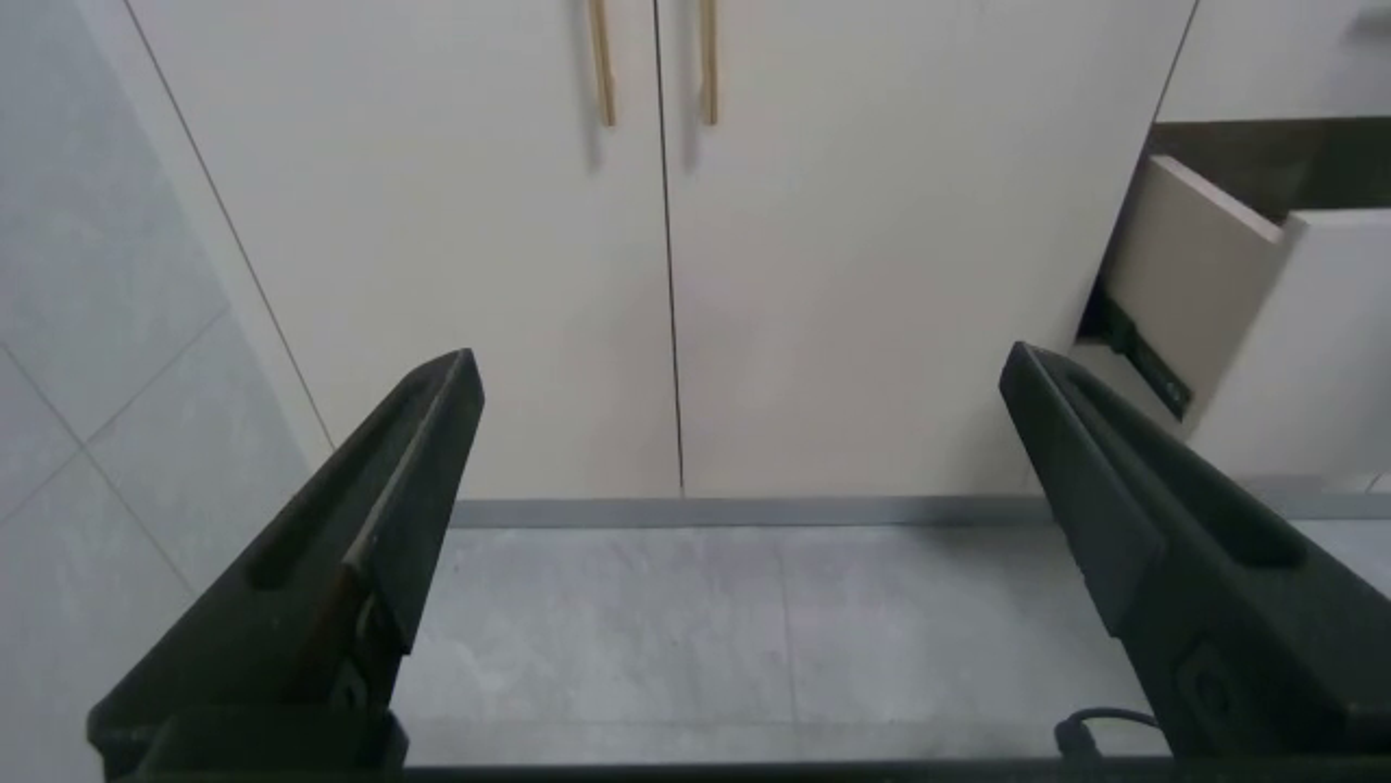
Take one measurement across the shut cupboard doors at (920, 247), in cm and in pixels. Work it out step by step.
Real span: about 41.1 cm
Opposite edges: (672, 247), (1103, 247)
Apparent span = 1103 - 672 = 431 px
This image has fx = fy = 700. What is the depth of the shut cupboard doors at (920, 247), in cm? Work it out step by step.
Depth = focal length * real span / apparent span = 700 * 41.1 / 431 = 66.8 cm
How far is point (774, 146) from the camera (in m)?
0.602
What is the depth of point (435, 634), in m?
0.846
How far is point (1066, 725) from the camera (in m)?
0.757
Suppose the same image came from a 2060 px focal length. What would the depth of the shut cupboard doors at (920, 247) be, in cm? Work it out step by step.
Depth = focal length * real span / apparent span = 2060 * 41.1 / 431 = 196.4 cm
